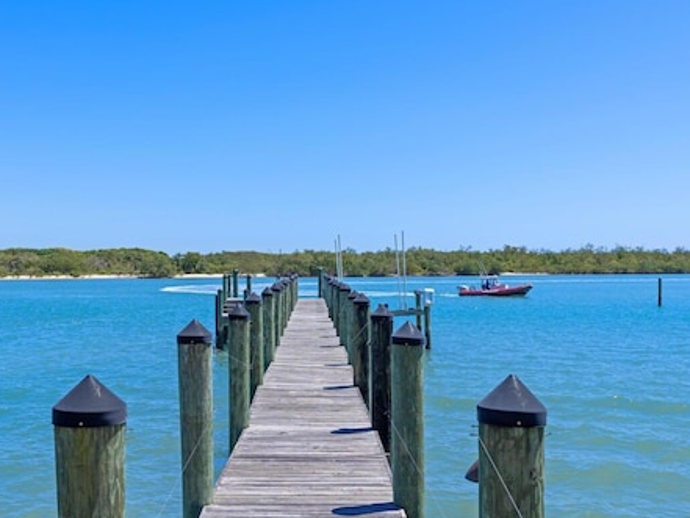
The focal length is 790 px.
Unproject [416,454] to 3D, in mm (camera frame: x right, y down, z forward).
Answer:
(607, 1662, 6851)

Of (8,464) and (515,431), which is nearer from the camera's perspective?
(515,431)

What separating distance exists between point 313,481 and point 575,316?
4389 centimetres

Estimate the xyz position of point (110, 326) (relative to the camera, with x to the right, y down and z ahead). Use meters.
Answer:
(-12.81, 3.69, 42.88)

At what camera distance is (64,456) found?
11.7 feet

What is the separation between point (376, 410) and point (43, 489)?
5.75 metres

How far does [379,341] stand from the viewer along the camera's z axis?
9770 millimetres

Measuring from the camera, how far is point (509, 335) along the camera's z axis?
36703 millimetres

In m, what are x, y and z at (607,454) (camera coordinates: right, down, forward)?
(4.57, 3.41, 14.23)

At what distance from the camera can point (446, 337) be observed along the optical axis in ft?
120

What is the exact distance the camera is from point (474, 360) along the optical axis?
90.4 feet

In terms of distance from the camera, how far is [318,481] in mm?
7603

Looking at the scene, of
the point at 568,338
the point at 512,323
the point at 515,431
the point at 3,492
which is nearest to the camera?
the point at 515,431

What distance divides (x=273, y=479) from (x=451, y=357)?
2141 centimetres

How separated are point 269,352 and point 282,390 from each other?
2.79 m

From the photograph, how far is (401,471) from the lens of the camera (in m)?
6.88

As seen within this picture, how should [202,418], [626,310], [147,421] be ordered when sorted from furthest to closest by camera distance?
[626,310], [147,421], [202,418]

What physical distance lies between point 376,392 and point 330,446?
3.36 feet

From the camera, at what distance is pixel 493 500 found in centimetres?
355

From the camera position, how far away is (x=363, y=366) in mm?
12352

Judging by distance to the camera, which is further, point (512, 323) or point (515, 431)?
point (512, 323)

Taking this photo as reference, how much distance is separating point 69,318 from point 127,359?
23.9 metres

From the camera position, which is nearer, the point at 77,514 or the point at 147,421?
the point at 77,514
